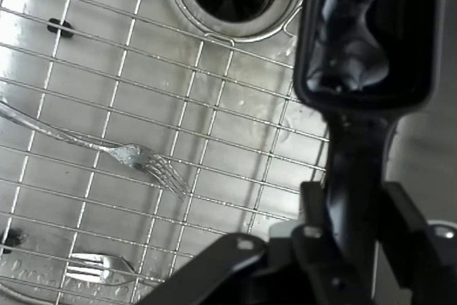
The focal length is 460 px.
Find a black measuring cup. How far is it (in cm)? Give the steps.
Location: (371, 31)
Edges: (296, 94), (418, 109)
Size in pixels = sqrt((418 - 296)^2 + (109 - 94)^2) = 123 px
Real size: about 3.9 cm
Distance from the camera = focal length * real size / size in pixels = 460 * 3.9 / 123 = 14.6 cm
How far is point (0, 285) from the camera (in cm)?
39.7
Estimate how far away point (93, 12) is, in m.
0.391
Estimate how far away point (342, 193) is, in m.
0.156
